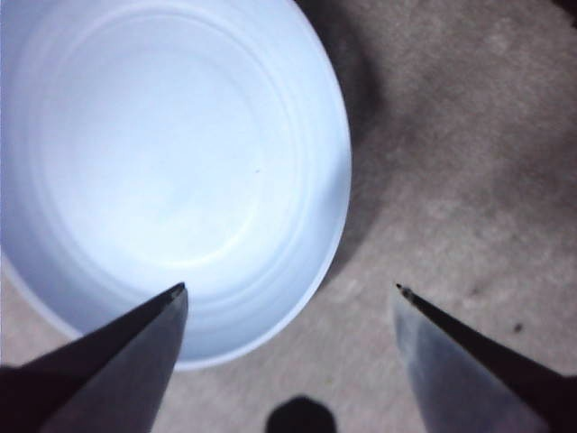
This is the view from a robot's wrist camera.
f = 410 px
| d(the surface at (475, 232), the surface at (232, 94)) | 13 centimetres |
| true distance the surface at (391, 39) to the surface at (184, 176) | 12 centimetres |
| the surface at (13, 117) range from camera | 21 centimetres |
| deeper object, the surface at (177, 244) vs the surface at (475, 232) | The surface at (177, 244) |
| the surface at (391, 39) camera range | 17 centimetres |
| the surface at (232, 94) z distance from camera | 19 centimetres |
